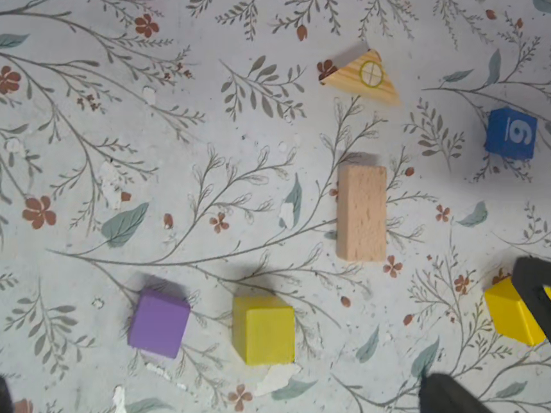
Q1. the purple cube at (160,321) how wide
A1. 31 millimetres

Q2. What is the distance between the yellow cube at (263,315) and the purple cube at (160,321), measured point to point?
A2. 60 millimetres

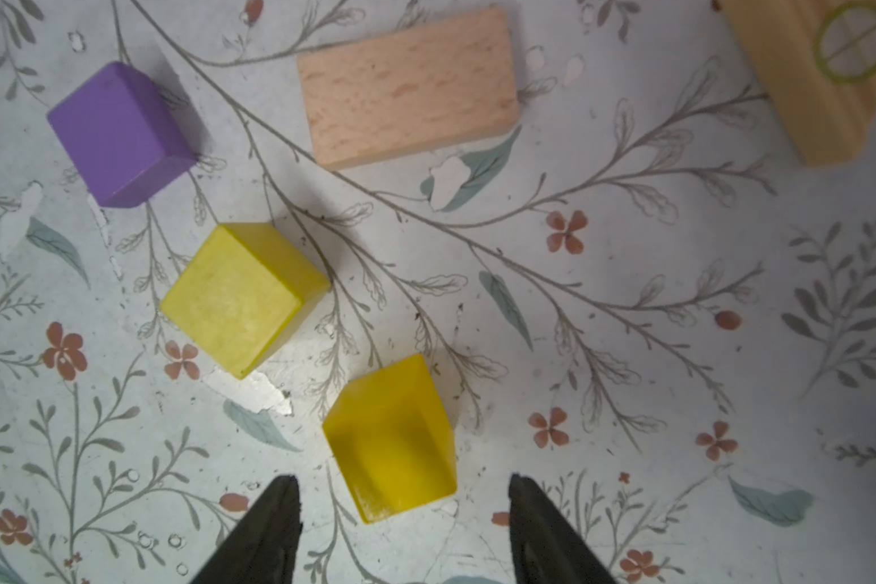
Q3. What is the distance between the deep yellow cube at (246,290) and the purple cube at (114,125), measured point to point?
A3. 65 millimetres

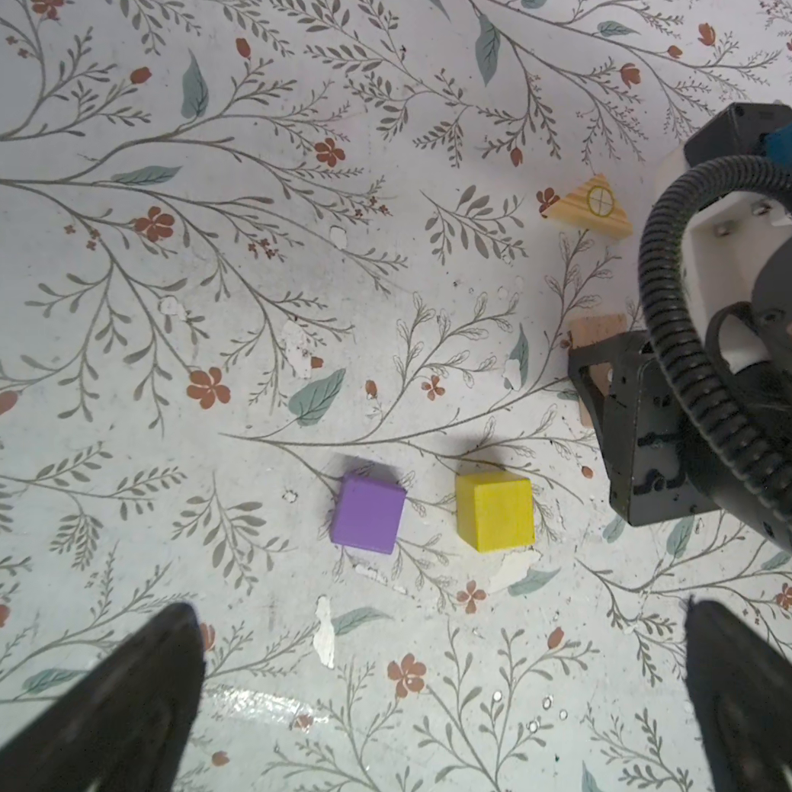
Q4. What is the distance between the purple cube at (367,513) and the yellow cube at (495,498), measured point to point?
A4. 61 millimetres

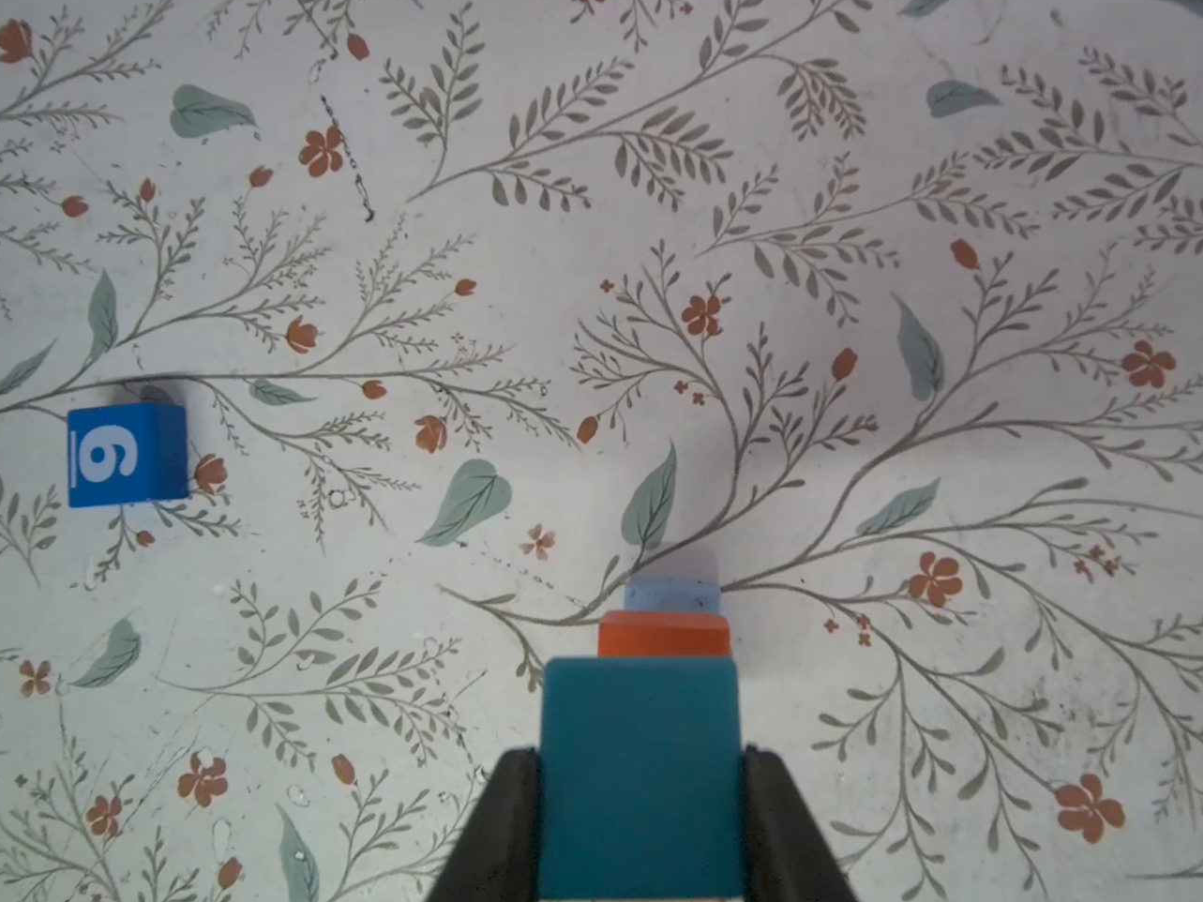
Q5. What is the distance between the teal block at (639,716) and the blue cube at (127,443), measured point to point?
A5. 202 millimetres

